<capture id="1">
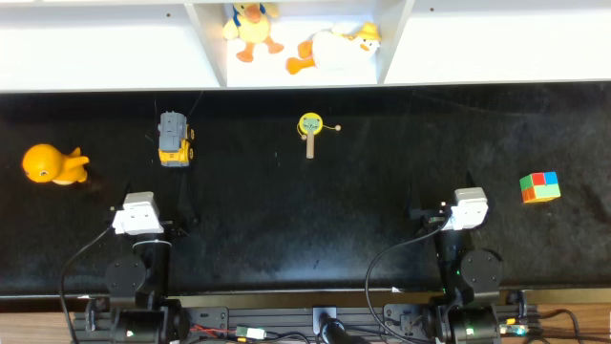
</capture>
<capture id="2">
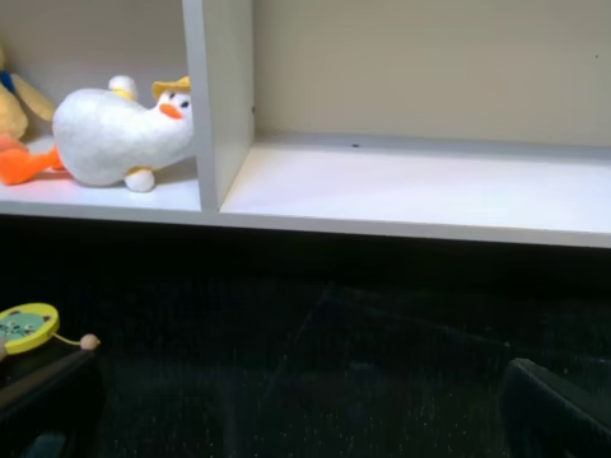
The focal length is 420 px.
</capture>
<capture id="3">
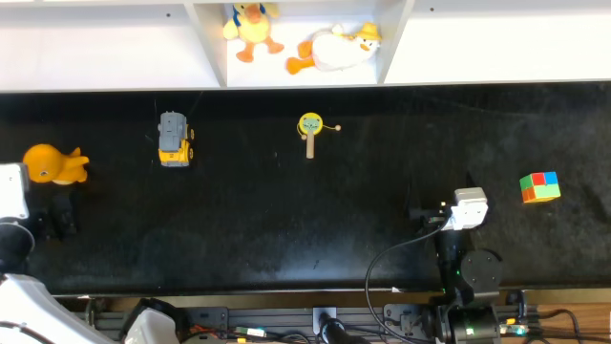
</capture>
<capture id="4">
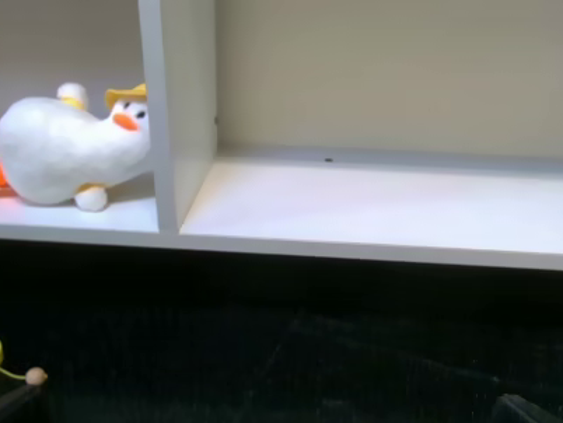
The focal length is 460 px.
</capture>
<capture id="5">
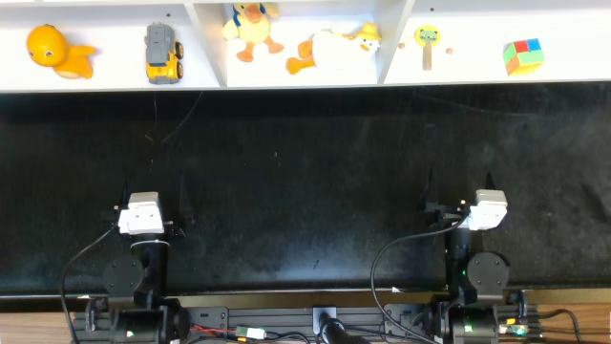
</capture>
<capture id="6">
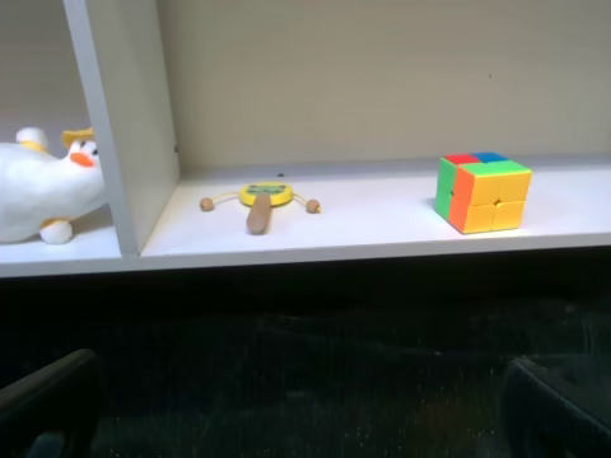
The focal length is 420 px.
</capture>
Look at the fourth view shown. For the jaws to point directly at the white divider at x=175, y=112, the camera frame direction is up.
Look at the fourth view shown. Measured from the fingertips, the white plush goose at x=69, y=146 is 27.4 centimetres away.
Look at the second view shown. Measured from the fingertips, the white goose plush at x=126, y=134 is 27.2 centimetres away.
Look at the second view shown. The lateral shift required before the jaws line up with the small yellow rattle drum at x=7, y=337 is 21.5 centimetres to the left.
